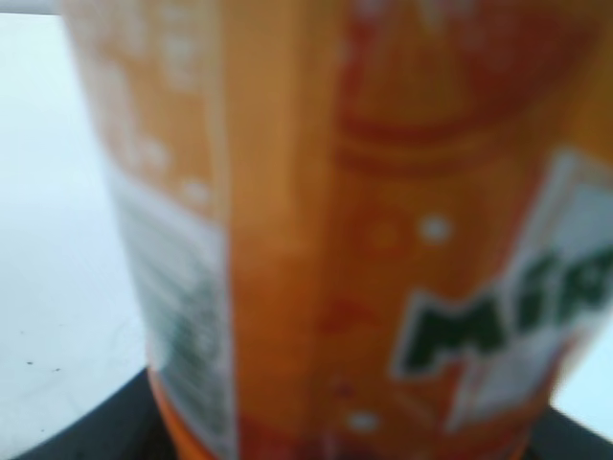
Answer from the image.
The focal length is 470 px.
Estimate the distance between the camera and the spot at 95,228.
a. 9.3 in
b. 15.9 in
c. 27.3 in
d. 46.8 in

a

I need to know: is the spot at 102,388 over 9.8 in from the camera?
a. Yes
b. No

b

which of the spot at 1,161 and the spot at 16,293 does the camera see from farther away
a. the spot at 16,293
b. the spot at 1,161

b

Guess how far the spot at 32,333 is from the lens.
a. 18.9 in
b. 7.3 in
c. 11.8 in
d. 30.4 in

b

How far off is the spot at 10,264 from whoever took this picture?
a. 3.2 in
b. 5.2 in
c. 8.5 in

c

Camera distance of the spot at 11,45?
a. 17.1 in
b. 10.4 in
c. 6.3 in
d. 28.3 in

a

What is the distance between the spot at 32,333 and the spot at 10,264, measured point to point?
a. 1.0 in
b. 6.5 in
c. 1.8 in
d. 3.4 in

c

